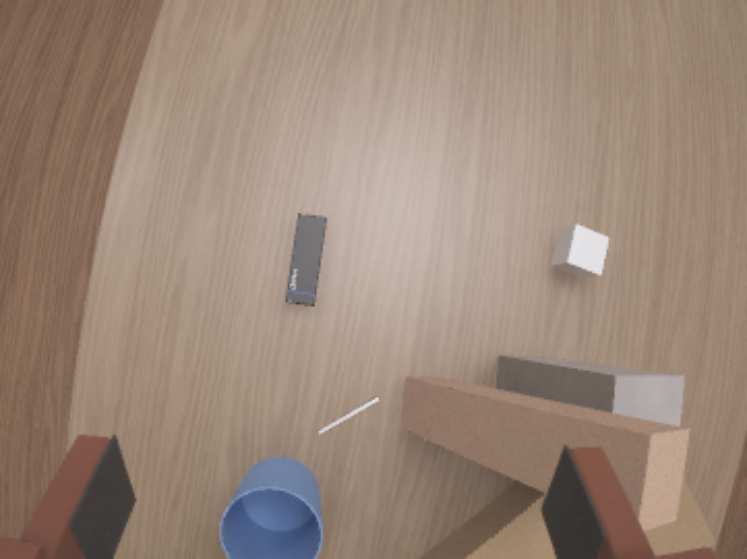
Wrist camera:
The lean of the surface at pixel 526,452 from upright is 16 deg.
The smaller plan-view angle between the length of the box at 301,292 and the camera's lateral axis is 82 deg.
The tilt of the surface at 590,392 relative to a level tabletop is 90 deg.
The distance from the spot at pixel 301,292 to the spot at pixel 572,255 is 8.4 in.
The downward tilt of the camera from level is 82 deg.
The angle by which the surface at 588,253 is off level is 0 deg.
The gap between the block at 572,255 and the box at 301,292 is 7.4 in.
